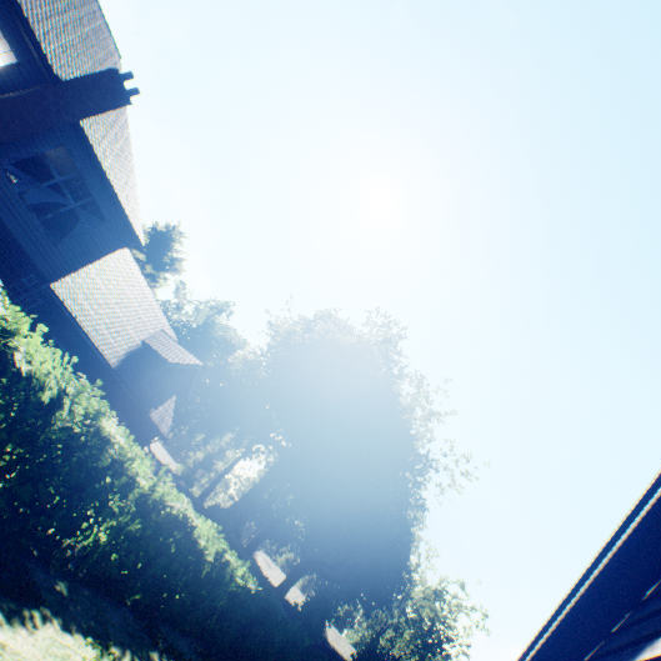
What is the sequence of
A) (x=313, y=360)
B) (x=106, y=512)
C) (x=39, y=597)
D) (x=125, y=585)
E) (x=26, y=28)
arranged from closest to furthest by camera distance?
(x=39, y=597) → (x=106, y=512) → (x=125, y=585) → (x=26, y=28) → (x=313, y=360)

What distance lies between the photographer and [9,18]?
1135 centimetres

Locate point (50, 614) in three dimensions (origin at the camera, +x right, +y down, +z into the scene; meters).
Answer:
(-4.30, 4.38, 6.42)

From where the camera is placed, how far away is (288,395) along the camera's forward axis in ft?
169

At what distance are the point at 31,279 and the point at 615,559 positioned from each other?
17.5 m

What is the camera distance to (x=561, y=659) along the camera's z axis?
19.4ft

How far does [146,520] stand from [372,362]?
118ft

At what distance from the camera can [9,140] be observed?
12.0 metres

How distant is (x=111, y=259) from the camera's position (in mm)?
19471

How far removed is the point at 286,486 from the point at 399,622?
94.0 feet

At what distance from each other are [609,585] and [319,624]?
24497 millimetres

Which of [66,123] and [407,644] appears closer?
[66,123]

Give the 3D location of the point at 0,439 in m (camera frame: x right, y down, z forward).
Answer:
(-4.88, 1.61, 6.21)

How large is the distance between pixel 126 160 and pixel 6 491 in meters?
13.9

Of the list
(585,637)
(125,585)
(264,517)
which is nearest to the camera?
(585,637)

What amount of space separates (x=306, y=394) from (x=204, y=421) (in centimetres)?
3415

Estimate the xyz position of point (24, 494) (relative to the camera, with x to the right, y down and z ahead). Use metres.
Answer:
(-4.94, 2.65, 6.76)

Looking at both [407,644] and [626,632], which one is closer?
[626,632]

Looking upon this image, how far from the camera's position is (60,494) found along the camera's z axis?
7.86 metres

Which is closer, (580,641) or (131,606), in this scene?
(580,641)

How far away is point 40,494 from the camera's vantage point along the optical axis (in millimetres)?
6874

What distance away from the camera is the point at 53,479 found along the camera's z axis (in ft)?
23.6

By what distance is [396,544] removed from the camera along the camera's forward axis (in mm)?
49892
